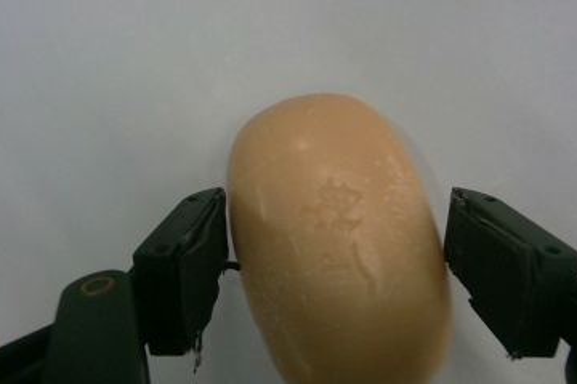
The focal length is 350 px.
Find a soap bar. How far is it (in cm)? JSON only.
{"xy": [337, 244], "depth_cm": 7.8}
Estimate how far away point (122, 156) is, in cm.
12.5
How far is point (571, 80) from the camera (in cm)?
12.6
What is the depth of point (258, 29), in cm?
13.2
